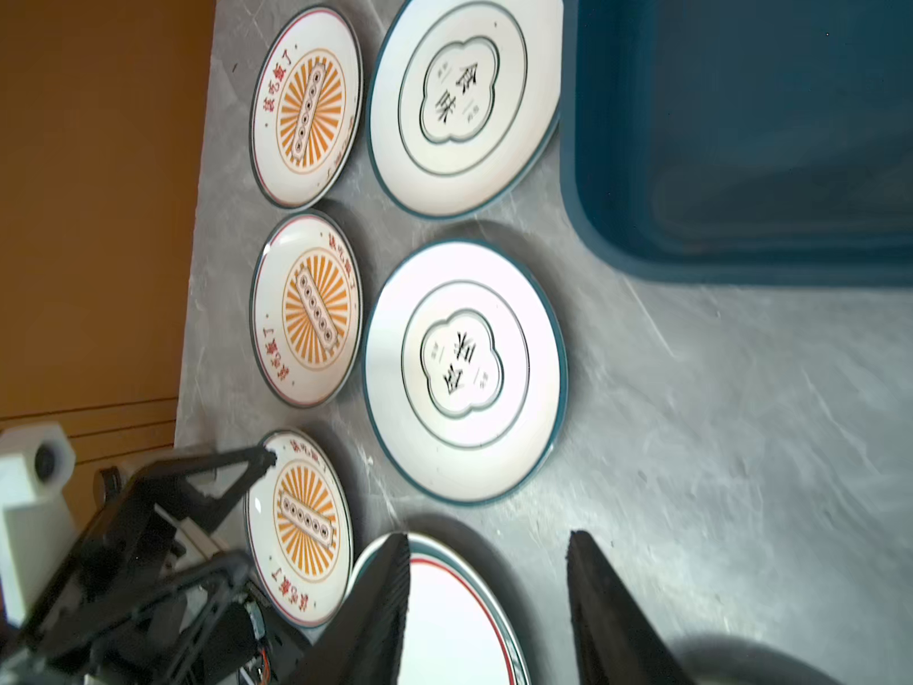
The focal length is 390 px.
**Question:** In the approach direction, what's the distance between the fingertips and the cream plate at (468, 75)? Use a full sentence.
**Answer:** Along the tool axis, the cream plate at (468, 75) sits beyond the tool tip by 27.8 cm.

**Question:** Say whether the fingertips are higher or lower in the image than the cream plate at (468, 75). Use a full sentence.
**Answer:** In the image, the fingertips appear lower than the cream plate at (468, 75).

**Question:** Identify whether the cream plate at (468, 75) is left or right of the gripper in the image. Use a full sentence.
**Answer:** From the hand's current position, the cream plate at (468, 75) is to the left.

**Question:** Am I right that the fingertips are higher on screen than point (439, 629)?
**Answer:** Yes.

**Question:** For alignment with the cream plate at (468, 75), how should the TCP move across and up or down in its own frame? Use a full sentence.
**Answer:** The in-plane displacement from the gripper axis to the cream plate at (468, 75) amounts to 1.1 cm left and 11.8 cm up.

